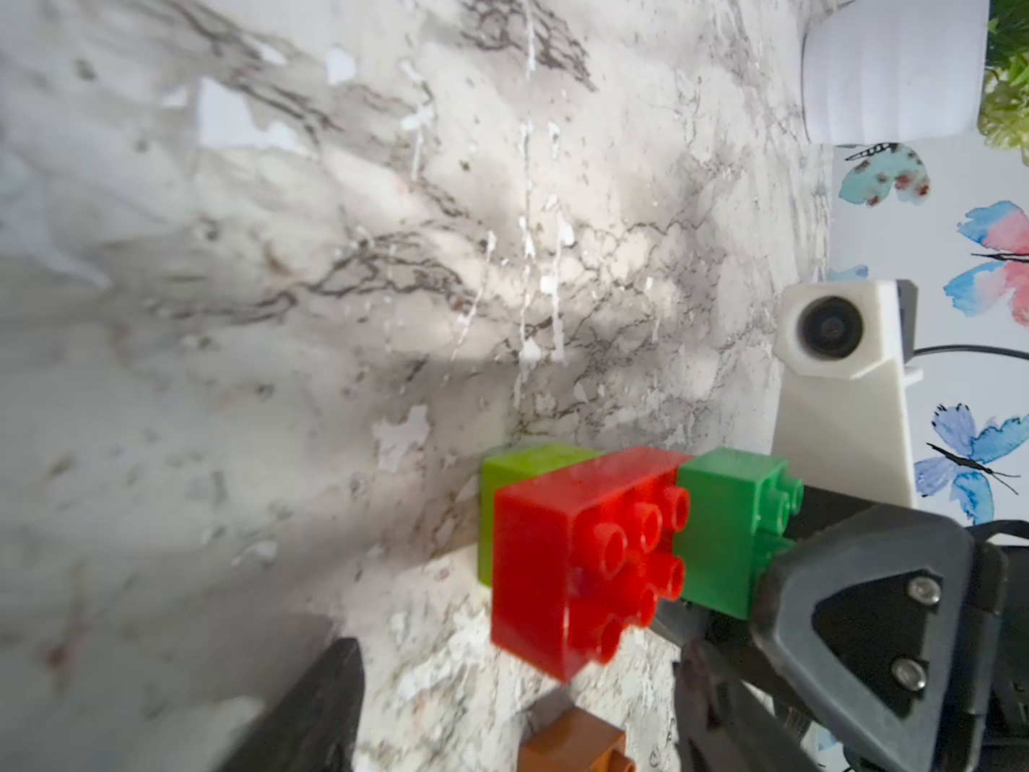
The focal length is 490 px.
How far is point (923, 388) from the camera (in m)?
0.59
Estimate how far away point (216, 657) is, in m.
0.08
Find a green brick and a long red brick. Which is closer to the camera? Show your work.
Green brick: pixel (730, 528), depth ≈ 11.4 cm
Long red brick: pixel (571, 565), depth ≈ 8.9 cm
Compare the depths: 8.9 < 11.4
Answer: long red brick
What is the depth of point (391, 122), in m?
0.10
